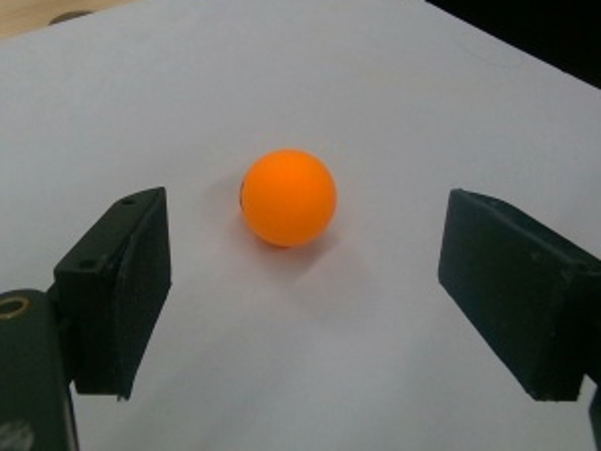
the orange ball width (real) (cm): 4
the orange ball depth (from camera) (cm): 17
